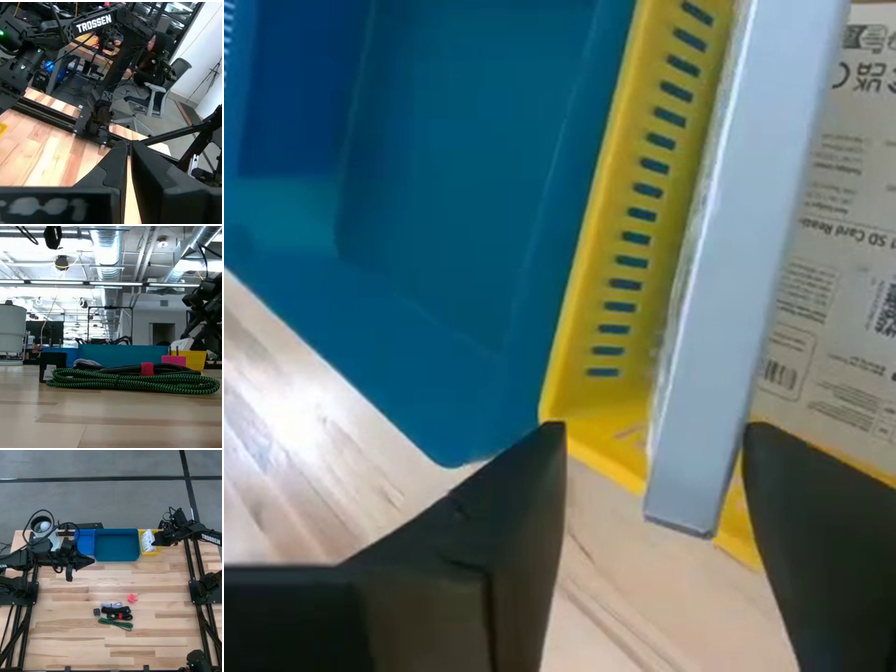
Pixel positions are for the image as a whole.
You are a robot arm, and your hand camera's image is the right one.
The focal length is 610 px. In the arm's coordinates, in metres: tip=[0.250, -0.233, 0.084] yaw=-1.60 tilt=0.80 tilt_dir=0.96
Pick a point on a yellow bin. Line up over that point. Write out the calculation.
Yellow bin: pixel (624, 280)
Going straight down, the gripper lands at: (658, 441)
Error right in the picture ≈ -0.047 m
Error up in the picture ≈ 0.038 m
Picture right, in the arm's axes = (cos(yaw), sin(yaw)) = (cos(-1.60), sin(-1.60)) = (-0.029, -1.000)
Picture up, in the arm's axes = (-sin(yaw), cos(yaw)) = (1.000, -0.029)
Move = error right × picture right + error up × picture up = -0.047 × (-0.029, -1.000) + 0.038 × (1.000, -0.029) = (0.039, 0.046) m
Goal = tip + move = (0.250, -0.233) + (0.039, 0.046) = (0.289, -0.187) m
Length of the move = √(0.039² + 0.046²) = 0.060 m
Lined up before the move (within 0.02 m)? 0.060 ≥ 0.02, so no
